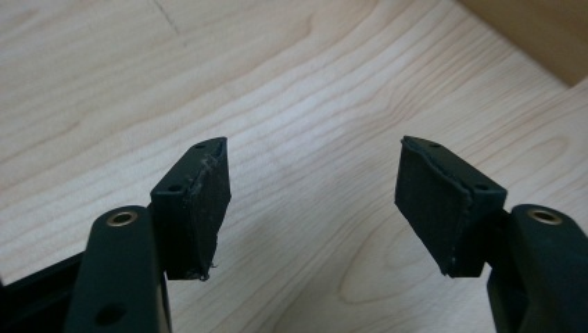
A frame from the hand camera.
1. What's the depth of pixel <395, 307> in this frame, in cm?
Roughly 10.6 cm from the viewpoint.
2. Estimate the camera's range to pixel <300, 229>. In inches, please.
4.6 in.
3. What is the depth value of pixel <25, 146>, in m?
0.134 m from the camera.
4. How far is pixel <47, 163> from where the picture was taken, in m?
It's 0.130 m away.
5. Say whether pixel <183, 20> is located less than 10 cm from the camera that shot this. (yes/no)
No
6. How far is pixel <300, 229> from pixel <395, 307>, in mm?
Straight line: 44 mm.
